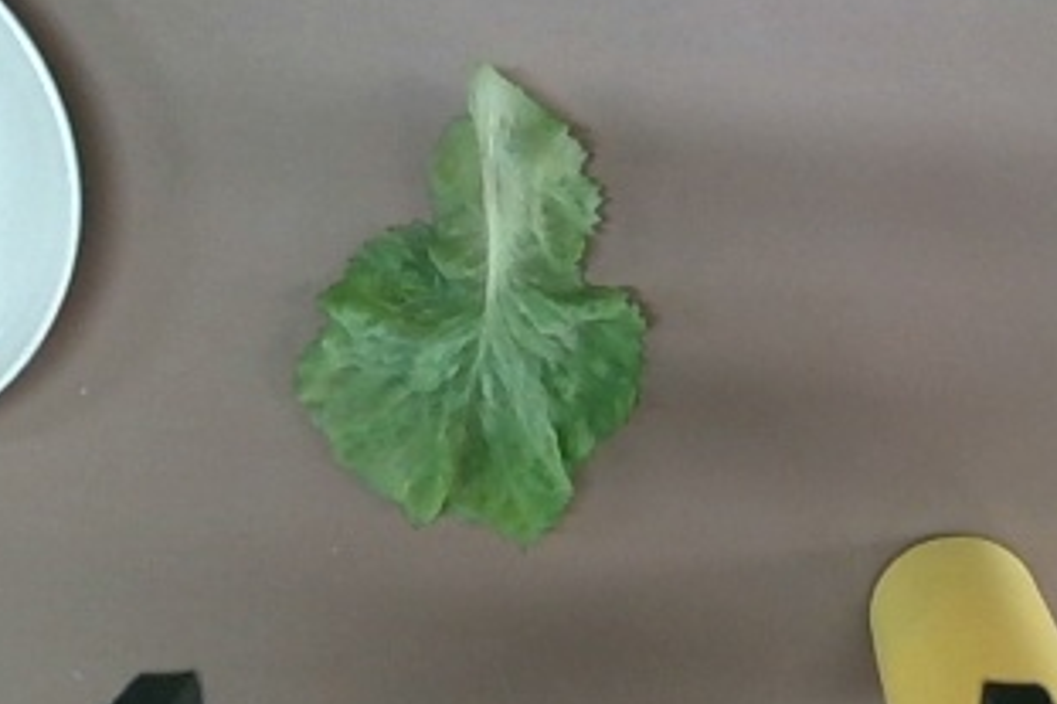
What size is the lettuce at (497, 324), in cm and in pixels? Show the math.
Physical size ~ 14.3 cm
Edge pixels: (381, 494), (597, 181)
Size in the image = sqrt((597 - 381)**2 + (494 - 181)**2) = 380 px
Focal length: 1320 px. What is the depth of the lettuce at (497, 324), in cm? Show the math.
Distance = focal length * physical size / size in the image = 1320 * 14.3 / 380 = 49.7 cm
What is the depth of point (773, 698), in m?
0.512
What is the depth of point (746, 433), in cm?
49.1
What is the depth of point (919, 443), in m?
0.490
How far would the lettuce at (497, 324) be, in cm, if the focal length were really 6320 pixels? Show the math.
Distance = focal length * physical size / size in the image = 6320 * 14.3 / 380 = 237.8 cm
